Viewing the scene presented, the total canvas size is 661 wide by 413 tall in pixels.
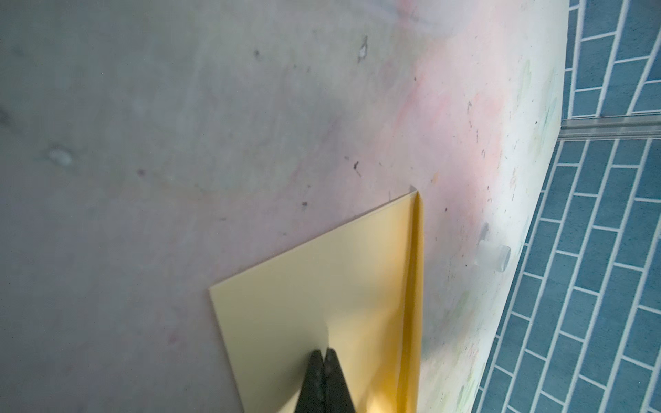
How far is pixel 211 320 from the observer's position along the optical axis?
0.211 feet

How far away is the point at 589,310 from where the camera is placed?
469 millimetres

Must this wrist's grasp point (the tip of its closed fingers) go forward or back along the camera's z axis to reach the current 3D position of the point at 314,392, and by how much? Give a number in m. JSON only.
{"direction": "back", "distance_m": 0.024}

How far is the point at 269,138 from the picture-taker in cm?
6.5

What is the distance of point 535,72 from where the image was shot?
0.25m

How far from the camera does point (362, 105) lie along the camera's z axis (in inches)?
3.40

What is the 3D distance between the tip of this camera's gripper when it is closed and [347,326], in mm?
19

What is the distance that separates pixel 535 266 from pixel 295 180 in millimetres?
694

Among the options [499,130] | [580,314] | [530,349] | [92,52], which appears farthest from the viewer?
[530,349]

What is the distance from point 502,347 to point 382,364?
603 mm

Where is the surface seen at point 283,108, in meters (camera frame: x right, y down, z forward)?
(-0.011, -0.031, 0.066)

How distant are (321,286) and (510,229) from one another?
384 millimetres

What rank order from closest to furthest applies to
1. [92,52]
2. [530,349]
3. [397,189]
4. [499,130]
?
[92,52]
[397,189]
[499,130]
[530,349]

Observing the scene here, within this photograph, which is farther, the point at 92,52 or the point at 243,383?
the point at 243,383

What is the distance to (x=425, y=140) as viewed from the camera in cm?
12.3

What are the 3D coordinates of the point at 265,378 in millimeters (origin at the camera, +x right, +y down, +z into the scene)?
(-19, 49, 80)

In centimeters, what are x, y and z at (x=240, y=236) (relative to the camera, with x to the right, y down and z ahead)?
(-2.3, 0.3, 6.5)

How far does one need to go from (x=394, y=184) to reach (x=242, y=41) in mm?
81

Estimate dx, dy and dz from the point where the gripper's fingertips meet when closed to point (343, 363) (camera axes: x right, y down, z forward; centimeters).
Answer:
(1.1, 1.0, 1.6)

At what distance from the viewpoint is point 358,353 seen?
0.12 meters

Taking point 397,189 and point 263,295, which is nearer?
point 263,295

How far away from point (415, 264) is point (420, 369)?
120 millimetres

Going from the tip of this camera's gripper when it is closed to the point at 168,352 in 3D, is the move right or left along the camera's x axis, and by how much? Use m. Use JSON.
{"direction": "left", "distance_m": 0.038}

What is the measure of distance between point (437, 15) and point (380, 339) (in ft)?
0.50

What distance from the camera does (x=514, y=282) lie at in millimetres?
557

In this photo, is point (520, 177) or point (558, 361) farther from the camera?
point (558, 361)

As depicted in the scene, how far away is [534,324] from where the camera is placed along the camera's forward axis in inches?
20.45
